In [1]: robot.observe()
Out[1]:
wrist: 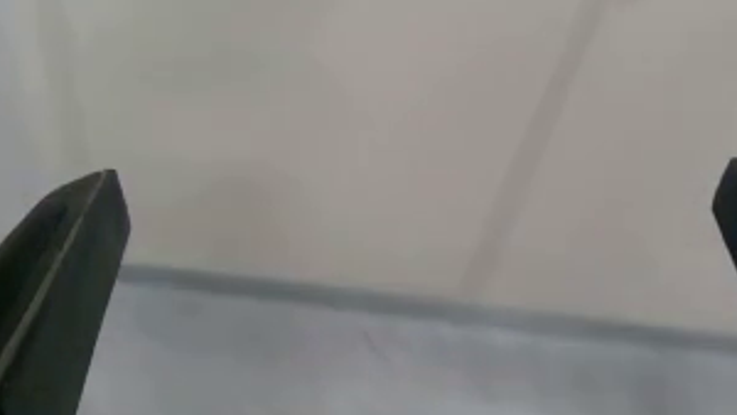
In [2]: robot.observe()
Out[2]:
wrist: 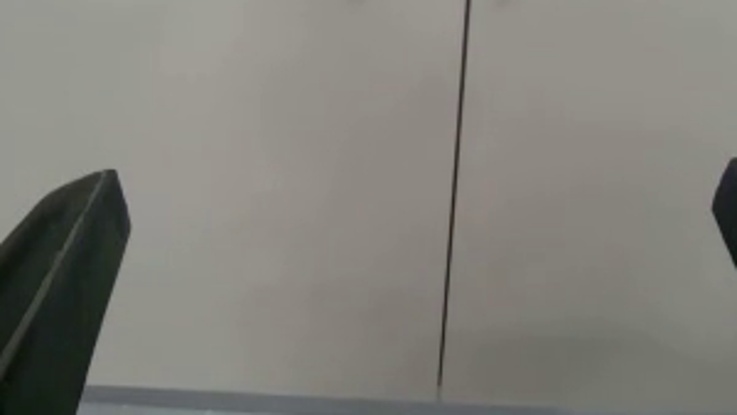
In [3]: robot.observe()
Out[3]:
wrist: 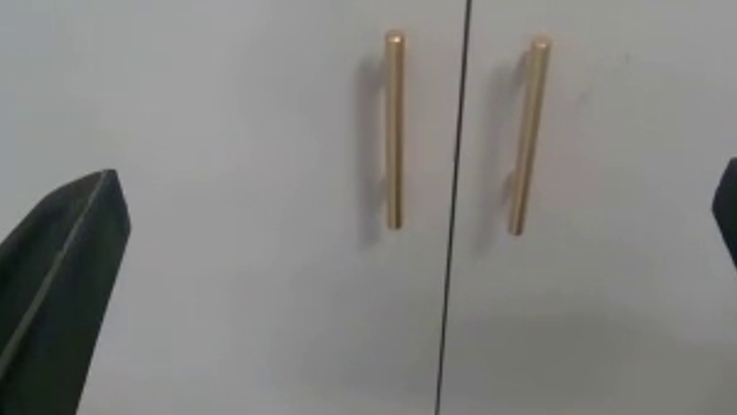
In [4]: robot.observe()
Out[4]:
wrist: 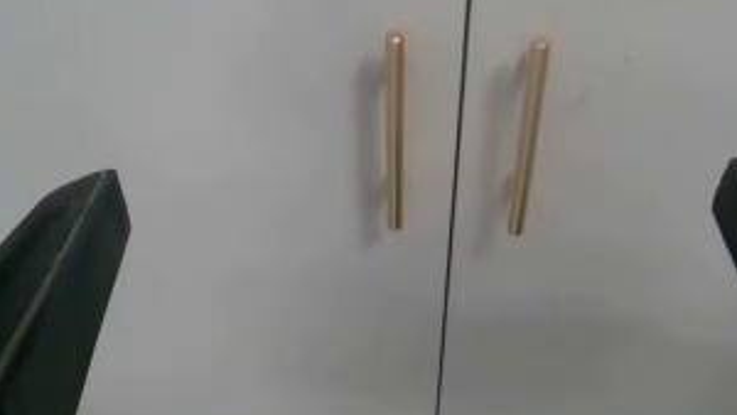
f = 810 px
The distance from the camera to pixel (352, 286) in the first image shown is 0.838m.
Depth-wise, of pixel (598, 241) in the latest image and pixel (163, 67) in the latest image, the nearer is pixel (163, 67) in the latest image.
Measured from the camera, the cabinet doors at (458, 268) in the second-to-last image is 0.589m away.
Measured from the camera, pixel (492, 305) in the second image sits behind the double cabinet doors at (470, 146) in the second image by 0.101m.
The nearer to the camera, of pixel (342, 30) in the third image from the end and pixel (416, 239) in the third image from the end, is pixel (342, 30) in the third image from the end.
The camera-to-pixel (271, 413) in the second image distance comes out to 0.804m.
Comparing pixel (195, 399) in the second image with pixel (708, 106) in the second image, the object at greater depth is pixel (195, 399) in the second image.
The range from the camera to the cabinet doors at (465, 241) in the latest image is 0.569m.
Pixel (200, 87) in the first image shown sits 0.644m from the camera.
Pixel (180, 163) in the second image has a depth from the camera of 0.537m.
